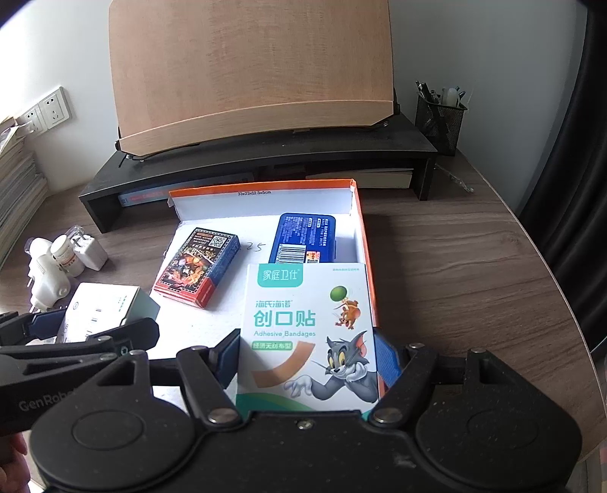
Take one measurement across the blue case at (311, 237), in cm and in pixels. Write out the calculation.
Physical size ≈ 5.7 cm
Endpoints: (274, 237), (334, 238)
Apparent size = √((334 − 274)² + (238 − 237)²) = 60 px
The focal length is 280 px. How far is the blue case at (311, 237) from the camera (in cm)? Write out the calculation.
Depth = focal length × physical size / apparent size = 280 × 5.7 / 60 = 26.6 cm
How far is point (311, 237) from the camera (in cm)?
26.5
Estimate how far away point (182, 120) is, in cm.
31.1
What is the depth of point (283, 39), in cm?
26.6
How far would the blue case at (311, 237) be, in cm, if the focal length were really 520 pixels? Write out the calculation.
Depth = focal length × physical size / apparent size = 520 × 5.7 / 60 = 49.4 cm
